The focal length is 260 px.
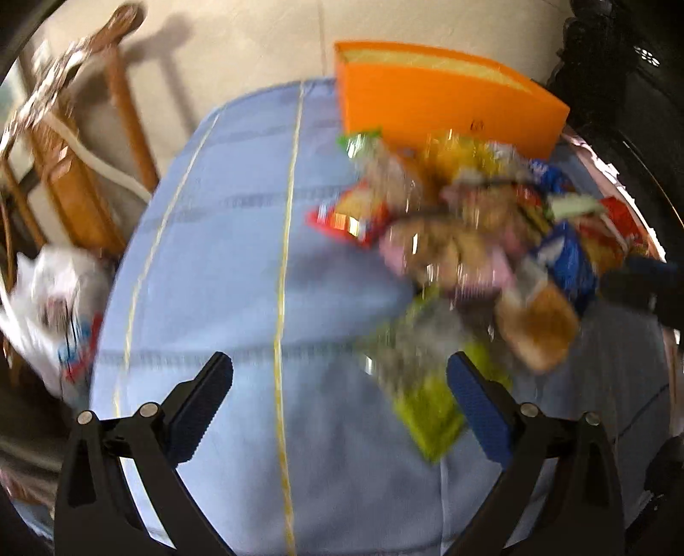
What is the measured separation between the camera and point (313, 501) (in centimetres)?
13.0

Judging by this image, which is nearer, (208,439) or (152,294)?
(208,439)

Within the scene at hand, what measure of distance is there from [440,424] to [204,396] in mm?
144

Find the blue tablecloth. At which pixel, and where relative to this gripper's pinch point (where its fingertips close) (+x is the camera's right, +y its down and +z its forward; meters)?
[222,265], offset (-0.104, -0.051, 0.091)

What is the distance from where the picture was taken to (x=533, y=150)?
275 mm

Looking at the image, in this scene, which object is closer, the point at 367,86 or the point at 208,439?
the point at 208,439

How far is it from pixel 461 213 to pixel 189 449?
242mm

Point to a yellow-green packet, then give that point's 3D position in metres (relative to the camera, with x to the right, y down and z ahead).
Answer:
(428, 411), at (0.059, 0.084, 0.152)

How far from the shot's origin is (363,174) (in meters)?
0.206

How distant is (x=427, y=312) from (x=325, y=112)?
35.8 cm

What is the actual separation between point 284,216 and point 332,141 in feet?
0.482

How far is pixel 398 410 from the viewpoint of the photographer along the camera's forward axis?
0.158 m

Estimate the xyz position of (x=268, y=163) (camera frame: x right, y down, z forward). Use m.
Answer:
(-0.087, -0.148, 0.294)

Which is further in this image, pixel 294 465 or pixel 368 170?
pixel 368 170

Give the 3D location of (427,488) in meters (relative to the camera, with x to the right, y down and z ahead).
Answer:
(0.060, 0.138, 0.130)

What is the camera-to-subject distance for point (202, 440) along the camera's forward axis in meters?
0.149

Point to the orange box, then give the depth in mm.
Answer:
(445, 101), 229 mm

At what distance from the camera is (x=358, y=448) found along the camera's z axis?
149 millimetres

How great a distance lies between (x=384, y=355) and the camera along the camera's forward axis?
174 millimetres

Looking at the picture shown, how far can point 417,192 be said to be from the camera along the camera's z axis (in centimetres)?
19.9
